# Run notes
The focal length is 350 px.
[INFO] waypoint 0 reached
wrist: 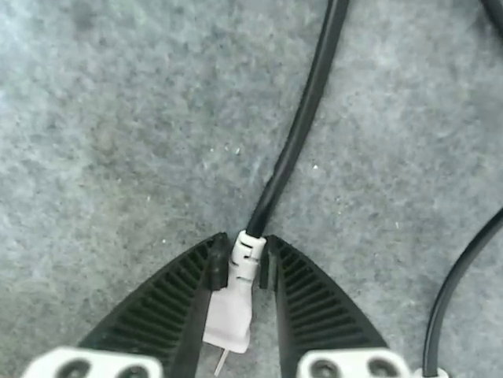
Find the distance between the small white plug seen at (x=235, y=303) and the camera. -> About 12.1 cm
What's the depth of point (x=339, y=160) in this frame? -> About 11.2 cm
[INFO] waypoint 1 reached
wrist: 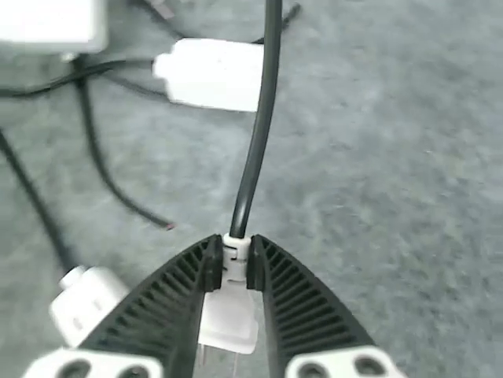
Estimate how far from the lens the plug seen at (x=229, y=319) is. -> About 12.6 cm
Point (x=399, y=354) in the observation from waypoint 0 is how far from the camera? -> About 13.1 cm
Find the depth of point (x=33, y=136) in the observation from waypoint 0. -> About 11.3 cm
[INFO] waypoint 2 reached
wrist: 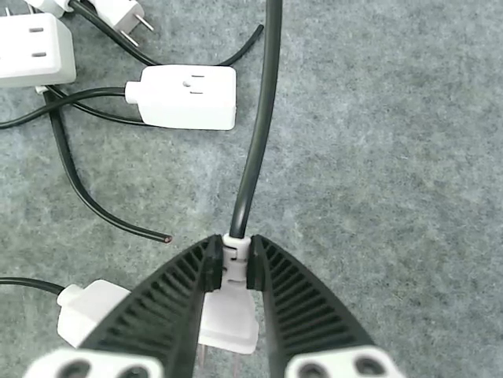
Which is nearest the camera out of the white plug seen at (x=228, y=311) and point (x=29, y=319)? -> The white plug seen at (x=228, y=311)
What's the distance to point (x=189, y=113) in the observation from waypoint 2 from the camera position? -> About 18.5 cm
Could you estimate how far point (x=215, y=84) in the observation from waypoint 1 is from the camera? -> About 17.9 cm
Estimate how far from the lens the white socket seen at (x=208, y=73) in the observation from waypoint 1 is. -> About 17.9 cm
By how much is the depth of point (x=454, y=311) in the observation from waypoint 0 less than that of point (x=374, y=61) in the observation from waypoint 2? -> 8.6 cm
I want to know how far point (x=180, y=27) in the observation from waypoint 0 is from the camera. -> About 10.3 cm
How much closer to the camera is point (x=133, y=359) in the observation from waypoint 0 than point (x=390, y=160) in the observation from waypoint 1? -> 12.8 cm
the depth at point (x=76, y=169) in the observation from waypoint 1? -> About 19.7 cm
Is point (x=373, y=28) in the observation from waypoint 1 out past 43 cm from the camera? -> Nope
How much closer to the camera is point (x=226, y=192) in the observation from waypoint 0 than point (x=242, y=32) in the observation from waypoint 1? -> 9.0 cm
